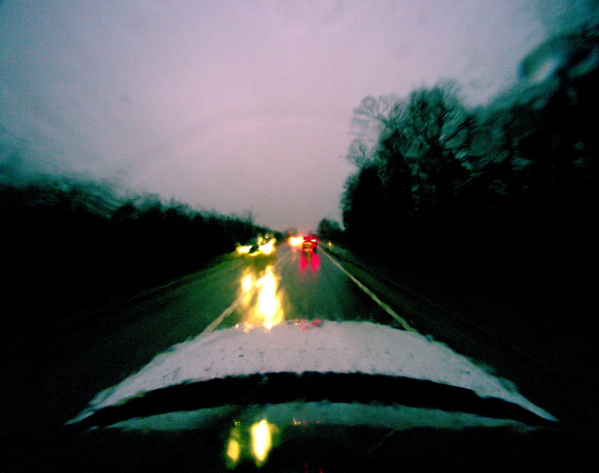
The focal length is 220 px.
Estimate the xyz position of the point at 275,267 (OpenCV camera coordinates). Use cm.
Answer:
(-146, 162, 1141)

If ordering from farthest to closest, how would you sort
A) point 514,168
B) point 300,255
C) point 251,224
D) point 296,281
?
point 251,224
point 300,255
point 514,168
point 296,281

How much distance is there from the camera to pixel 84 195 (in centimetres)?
1889

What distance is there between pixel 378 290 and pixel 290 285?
2.61m

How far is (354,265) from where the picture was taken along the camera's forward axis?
12.2 meters

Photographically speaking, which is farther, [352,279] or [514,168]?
[514,168]

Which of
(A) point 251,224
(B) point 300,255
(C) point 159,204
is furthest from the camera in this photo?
(A) point 251,224

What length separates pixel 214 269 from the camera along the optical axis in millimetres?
12267

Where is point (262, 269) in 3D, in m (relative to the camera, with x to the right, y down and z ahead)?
(-2.86, 2.34, 15.58)

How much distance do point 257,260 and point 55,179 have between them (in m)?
18.1

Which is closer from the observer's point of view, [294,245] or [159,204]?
[294,245]

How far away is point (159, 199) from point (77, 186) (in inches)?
303

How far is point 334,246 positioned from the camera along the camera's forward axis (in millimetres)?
22641

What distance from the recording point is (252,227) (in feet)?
123

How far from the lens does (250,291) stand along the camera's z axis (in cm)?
634

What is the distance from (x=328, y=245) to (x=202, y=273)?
46.6ft

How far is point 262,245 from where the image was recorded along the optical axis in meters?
15.7

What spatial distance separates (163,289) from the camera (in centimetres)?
778

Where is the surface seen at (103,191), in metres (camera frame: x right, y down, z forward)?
(-19.45, -4.21, 21.76)

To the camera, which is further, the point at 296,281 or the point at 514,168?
the point at 514,168

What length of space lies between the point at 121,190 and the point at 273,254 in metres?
20.1

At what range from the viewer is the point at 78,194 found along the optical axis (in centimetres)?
1995

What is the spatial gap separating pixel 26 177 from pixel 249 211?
2397 centimetres
